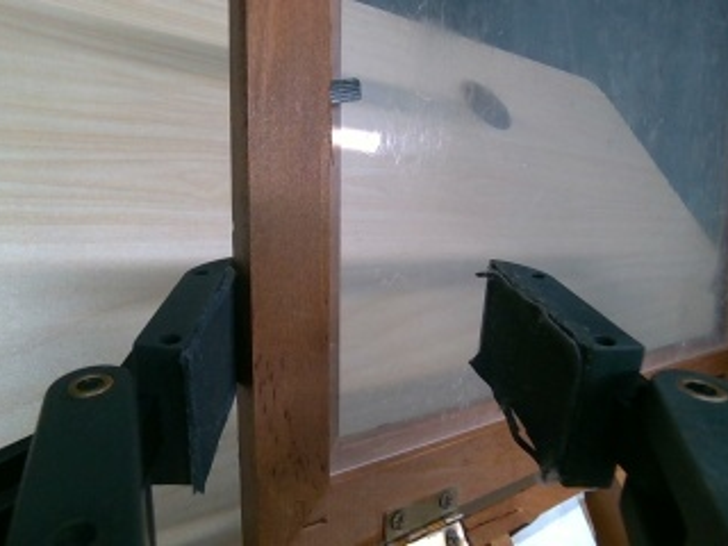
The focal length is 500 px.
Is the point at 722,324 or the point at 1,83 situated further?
the point at 722,324

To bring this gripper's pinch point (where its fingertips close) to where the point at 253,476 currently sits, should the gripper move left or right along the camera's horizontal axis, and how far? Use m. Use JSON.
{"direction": "left", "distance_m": 0.020}

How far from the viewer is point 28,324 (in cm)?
13.8

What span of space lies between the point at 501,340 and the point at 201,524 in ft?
0.341

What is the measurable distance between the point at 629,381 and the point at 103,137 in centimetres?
19.1

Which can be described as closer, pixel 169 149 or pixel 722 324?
pixel 169 149

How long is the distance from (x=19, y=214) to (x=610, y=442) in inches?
6.85

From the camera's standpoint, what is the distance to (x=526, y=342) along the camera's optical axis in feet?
0.284

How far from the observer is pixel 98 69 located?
0.659 ft

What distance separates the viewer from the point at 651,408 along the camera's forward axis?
69mm

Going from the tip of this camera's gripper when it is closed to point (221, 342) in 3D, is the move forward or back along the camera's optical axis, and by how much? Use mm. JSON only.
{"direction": "back", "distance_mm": 33}

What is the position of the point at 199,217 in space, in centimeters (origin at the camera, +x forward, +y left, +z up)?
(19.1, 6.6, 2.2)

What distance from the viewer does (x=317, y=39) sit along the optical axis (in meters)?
0.087

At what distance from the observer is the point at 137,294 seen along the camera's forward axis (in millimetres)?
162

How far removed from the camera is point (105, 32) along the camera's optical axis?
213 mm

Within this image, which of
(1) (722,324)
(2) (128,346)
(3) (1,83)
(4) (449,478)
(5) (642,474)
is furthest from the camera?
(1) (722,324)

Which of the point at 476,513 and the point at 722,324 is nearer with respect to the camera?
the point at 476,513

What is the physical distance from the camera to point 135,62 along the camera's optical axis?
21.4 centimetres

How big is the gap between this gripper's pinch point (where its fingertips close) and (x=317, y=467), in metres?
0.037

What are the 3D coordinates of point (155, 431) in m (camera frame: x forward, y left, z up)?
(0.069, 0.030, -0.023)

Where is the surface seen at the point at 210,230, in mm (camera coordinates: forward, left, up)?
(191, 61, 17)

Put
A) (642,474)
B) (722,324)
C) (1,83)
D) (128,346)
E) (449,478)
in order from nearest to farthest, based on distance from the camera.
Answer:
(642,474), (449,478), (128,346), (1,83), (722,324)

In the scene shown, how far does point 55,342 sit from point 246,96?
106mm

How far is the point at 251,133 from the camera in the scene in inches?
3.26

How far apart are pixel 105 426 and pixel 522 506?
0.356ft

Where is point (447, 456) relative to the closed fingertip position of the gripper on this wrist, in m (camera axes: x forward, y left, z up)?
(0.003, -0.019, -0.035)
